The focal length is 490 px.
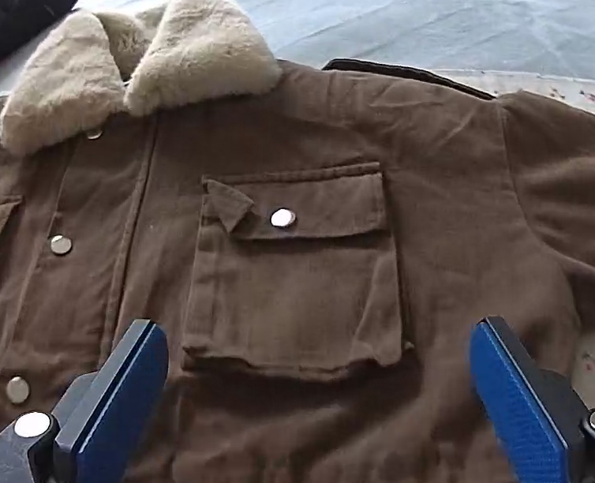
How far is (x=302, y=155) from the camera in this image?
33.0 centimetres

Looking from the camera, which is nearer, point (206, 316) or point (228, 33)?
point (206, 316)

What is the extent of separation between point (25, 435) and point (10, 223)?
30.5 cm

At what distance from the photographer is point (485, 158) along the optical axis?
0.293 m

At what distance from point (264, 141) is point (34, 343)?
20.7 centimetres

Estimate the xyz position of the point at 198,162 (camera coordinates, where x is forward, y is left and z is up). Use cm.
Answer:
(34.1, 7.1, 5.5)

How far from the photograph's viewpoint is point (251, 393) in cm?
22.9

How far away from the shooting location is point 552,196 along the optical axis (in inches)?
10.77

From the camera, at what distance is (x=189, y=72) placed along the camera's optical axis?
352mm

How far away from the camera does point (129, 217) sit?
31.6 cm

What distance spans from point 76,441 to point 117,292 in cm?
21.4

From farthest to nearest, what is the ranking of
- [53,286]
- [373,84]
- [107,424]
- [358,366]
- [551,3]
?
1. [551,3]
2. [373,84]
3. [53,286]
4. [358,366]
5. [107,424]

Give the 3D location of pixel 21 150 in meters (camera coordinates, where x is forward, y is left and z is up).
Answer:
(0.359, 0.233, 0.071)

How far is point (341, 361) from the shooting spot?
0.235 m

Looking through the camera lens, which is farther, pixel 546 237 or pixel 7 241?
pixel 7 241

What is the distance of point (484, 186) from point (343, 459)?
0.179 m

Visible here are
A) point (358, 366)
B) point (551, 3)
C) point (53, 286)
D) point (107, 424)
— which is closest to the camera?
point (107, 424)

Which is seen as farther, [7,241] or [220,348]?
[7,241]

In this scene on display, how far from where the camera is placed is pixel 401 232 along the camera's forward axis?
0.937 feet

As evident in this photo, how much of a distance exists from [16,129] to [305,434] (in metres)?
0.330

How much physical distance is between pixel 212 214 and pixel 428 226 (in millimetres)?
135

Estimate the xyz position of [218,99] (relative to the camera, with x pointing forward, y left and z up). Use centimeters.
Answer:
(36.7, 6.2, 10.9)

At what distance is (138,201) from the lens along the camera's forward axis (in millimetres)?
324
